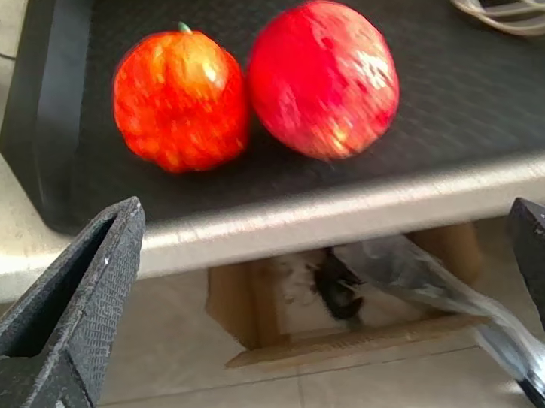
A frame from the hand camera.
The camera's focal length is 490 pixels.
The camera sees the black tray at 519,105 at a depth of 0.292 metres.
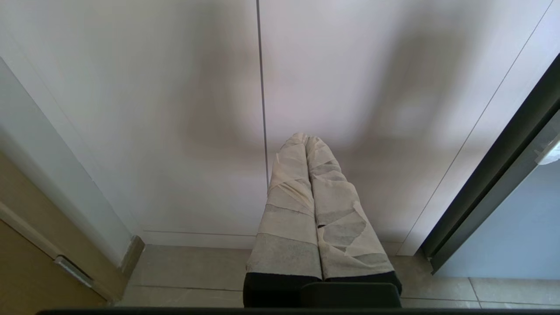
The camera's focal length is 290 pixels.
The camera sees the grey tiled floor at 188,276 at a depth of 1.032 metres.
